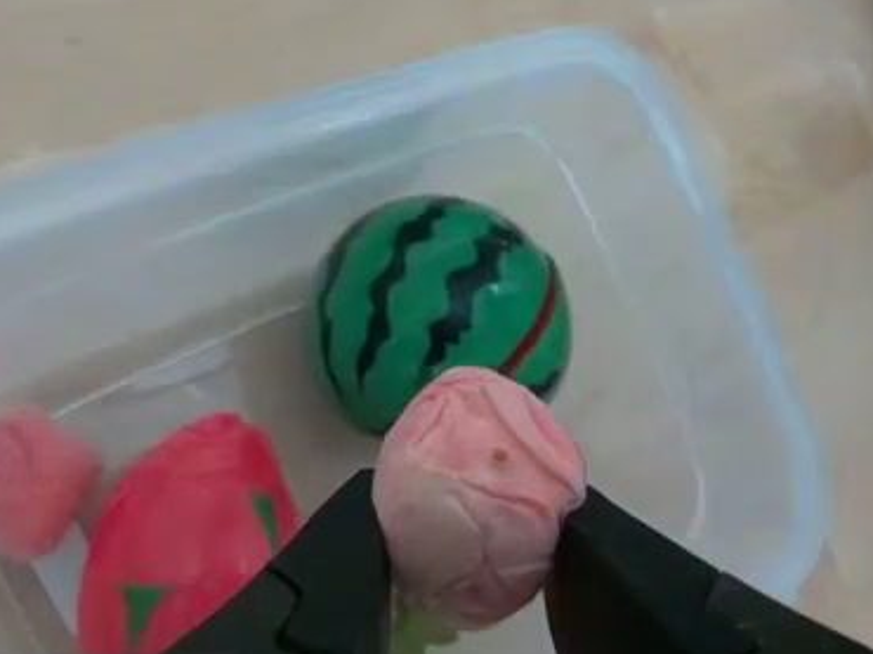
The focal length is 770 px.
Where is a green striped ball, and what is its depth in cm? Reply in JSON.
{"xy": [440, 308], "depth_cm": 15.4}
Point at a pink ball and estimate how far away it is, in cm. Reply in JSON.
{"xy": [477, 492], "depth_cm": 8.3}
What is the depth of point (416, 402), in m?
0.096
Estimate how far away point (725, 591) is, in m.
0.070
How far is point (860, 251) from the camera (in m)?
0.330
